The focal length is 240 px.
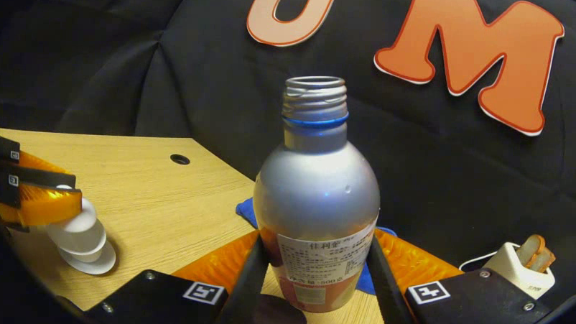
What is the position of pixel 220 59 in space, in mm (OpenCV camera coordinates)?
(-206, -331, 594)

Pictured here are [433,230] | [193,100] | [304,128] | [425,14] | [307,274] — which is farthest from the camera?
[193,100]

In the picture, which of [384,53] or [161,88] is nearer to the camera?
[384,53]

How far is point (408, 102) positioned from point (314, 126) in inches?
14.01

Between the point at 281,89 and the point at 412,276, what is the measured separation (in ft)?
1.620

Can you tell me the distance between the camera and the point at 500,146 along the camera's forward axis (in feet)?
0.898

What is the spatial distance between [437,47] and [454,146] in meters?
0.206

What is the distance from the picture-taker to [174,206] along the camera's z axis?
399 mm

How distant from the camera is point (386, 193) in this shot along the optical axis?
42.8cm

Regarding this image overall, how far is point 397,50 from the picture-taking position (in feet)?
1.111

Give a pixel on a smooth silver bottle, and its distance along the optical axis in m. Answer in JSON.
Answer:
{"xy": [317, 206], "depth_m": 0.086}

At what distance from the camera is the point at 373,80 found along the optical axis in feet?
1.251

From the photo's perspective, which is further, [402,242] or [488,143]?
[488,143]

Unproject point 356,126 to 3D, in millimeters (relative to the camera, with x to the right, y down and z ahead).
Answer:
(132, -76, 426)

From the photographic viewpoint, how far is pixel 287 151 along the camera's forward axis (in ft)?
0.313

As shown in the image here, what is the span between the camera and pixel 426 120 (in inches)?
13.66

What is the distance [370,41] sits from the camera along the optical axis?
365mm

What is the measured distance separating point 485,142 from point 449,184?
0.111m
